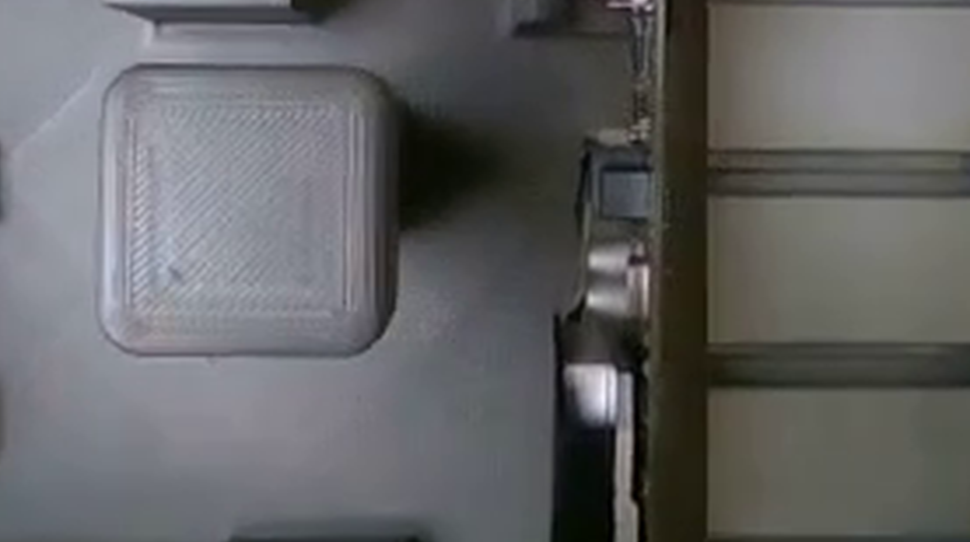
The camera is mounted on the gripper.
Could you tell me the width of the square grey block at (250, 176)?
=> The square grey block at (250, 176): about 1.1in.
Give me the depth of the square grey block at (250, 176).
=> I'd estimate 5.3in.
